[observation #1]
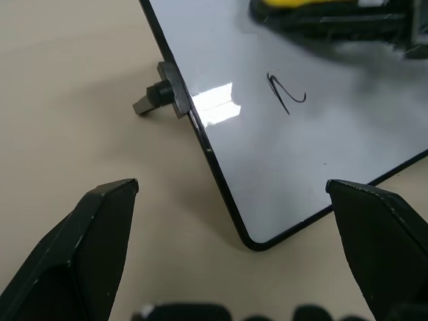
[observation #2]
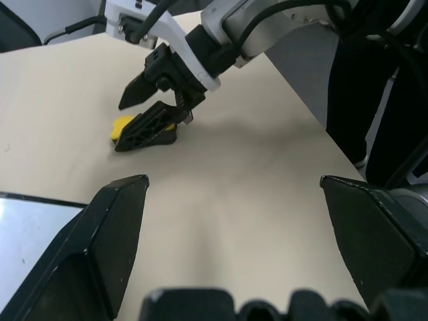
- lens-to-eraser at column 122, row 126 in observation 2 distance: 12.4 inches
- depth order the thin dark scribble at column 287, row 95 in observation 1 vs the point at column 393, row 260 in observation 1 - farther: The thin dark scribble at column 287, row 95 in observation 1
